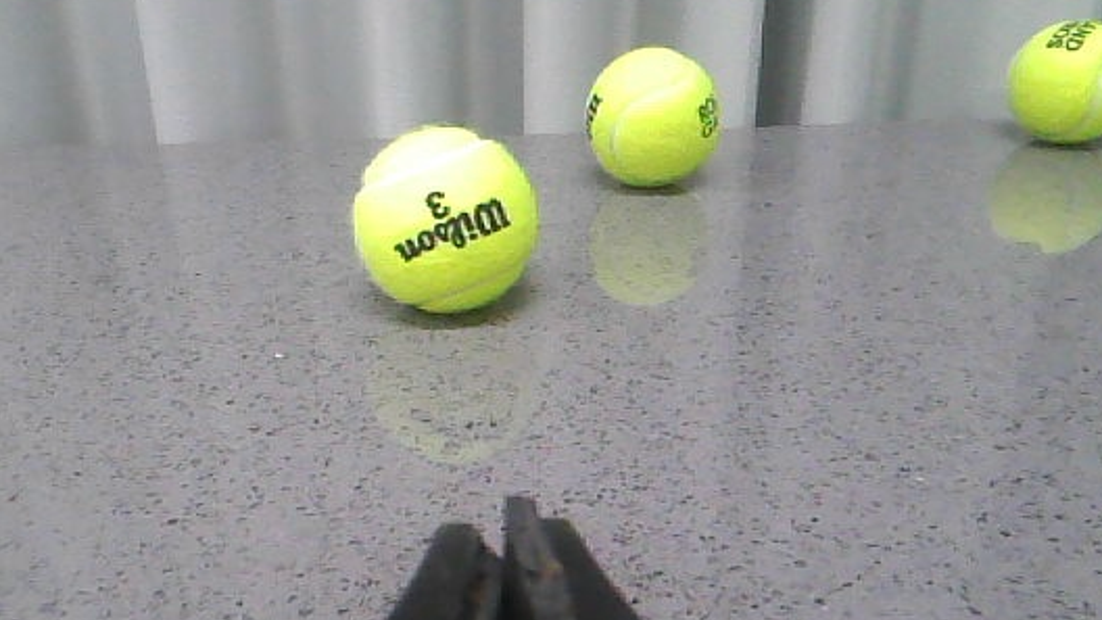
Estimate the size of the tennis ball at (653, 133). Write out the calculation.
True span ≈ 6.5 cm
Opposite edges: (653, 49), (653, 186)
Span in pixels = 186 - 49 = 137 px
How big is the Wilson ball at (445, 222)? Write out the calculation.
True span ≈ 6.5 cm
Opposite edges: (445, 126), (445, 312)
Span in pixels = 312 - 126 = 186 px
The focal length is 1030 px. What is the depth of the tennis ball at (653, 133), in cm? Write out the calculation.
Distance = focal length · true span / span in pixels = 1030 · 6.5 / 137 = 48.9 cm
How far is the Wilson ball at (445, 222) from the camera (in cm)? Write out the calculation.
Distance = focal length · true span / span in pixels = 1030 · 6.5 / 186 = 36.0 cm
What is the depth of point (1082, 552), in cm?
24.4
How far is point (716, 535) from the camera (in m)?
0.25
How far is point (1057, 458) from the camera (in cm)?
28.1
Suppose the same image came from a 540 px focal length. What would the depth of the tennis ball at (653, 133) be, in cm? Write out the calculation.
Distance = focal length · true span / span in pixels = 540 · 6.5 / 137 = 25.6 cm
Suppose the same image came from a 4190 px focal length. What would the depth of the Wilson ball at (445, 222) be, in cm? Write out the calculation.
Distance = focal length · true span / span in pixels = 4190 · 6.5 / 186 = 146.4 cm
